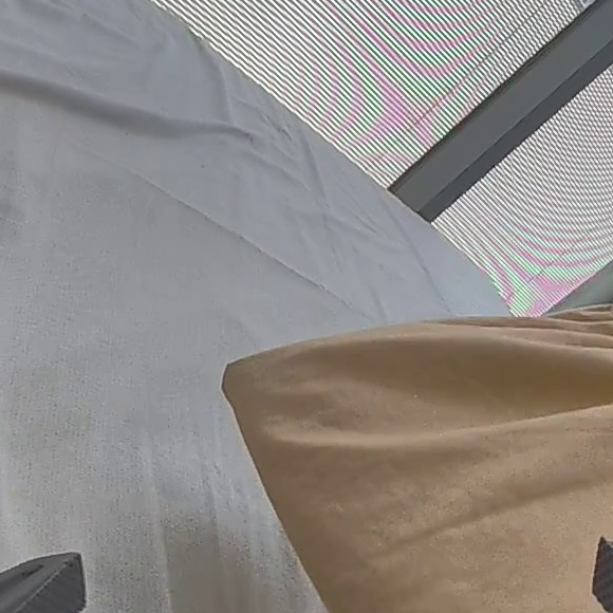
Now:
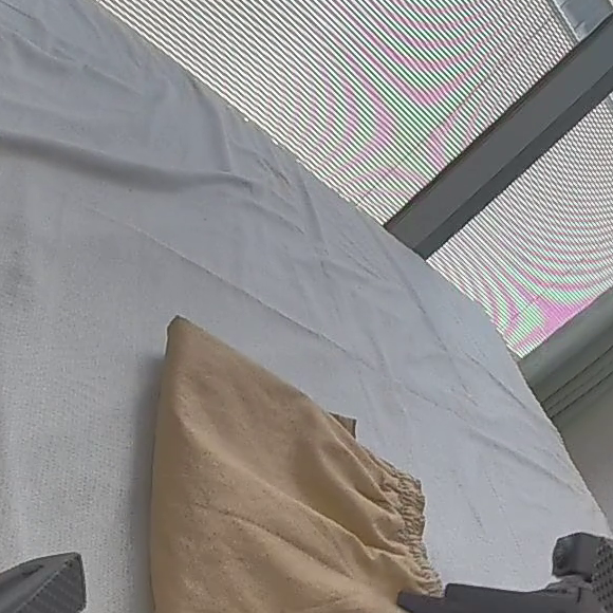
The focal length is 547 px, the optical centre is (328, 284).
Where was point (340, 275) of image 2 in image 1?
[340, 235]
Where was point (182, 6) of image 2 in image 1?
out of view
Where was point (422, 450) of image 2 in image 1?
hidden
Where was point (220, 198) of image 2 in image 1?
[219, 151]
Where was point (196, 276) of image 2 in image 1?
[192, 223]
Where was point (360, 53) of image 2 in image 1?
[364, 17]
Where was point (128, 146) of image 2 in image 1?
[125, 95]
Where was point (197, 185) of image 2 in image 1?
[195, 137]
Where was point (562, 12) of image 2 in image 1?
out of view
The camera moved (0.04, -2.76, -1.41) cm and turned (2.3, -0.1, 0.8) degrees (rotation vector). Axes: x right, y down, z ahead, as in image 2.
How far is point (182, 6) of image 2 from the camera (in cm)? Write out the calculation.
Same point in image 1: out of view, so can't triangulate
Depth by eye ≈ 108.3 cm
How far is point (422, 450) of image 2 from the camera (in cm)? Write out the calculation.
Same point in image 1: hidden, so can't triangulate
Depth by eye ≈ 65.7 cm
